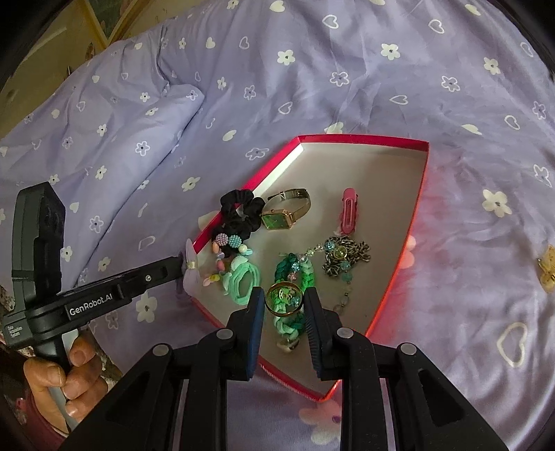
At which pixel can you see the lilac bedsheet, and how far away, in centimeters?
(312, 69), 36.5 centimeters

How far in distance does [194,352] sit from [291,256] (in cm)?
13.2

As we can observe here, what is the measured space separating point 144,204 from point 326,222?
0.42 meters

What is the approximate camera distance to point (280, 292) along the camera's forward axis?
5.98 inches

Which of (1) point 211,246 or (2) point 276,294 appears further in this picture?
(1) point 211,246

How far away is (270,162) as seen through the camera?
301 millimetres

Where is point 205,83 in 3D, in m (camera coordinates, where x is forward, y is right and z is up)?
(0.531, -0.251, 0.506)

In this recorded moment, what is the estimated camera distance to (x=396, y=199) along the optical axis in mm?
198

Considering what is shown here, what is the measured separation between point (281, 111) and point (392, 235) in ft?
1.23

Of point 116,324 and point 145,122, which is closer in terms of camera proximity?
point 116,324

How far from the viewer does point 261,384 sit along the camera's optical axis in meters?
0.12

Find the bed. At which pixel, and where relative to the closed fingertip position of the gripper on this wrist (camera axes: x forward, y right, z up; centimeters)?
(347, 86), offset (22.1, 13.6, 35.3)

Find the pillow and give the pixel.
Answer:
(104, 138)

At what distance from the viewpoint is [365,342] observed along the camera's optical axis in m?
0.07

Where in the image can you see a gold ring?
[283, 300]

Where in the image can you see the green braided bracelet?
[308,278]

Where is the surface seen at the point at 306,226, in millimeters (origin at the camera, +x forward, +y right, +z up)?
(227, 26, 13)

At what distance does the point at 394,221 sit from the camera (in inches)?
7.24

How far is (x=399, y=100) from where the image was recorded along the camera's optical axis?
0.927 feet

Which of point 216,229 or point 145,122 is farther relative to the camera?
point 145,122

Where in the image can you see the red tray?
[388, 190]

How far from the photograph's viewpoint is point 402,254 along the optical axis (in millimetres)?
133
